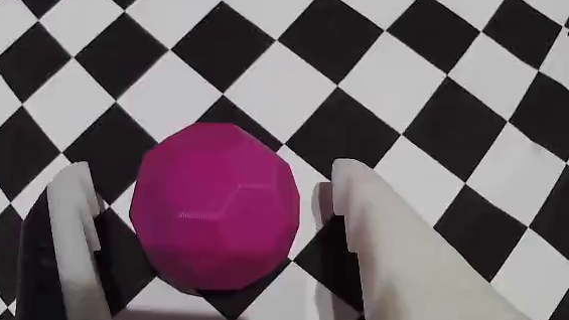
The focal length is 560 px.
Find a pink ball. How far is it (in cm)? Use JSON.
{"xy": [217, 205], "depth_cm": 9.2}
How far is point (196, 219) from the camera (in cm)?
9.2
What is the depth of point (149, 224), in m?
0.096
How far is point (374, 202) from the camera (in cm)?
9.9
